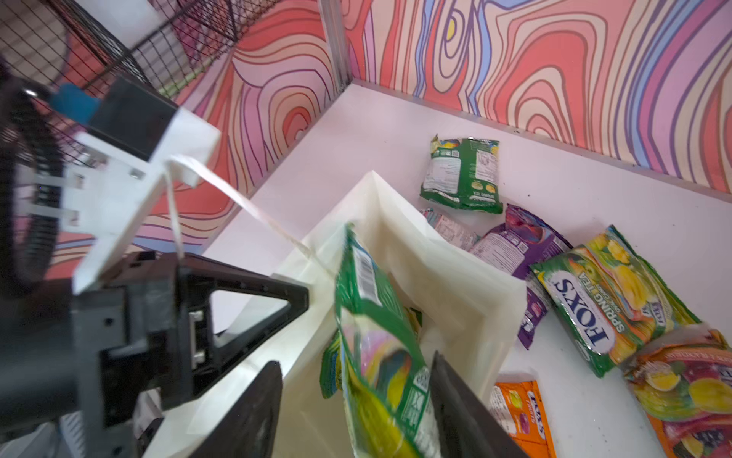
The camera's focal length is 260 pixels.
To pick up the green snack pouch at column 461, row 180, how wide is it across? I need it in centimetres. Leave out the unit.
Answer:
11.8
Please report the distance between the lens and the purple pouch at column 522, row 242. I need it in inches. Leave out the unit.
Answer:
14.2
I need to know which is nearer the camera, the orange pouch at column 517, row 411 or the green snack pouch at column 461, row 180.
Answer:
orange pouch
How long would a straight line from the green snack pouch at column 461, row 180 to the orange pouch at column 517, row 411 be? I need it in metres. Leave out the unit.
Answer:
0.312
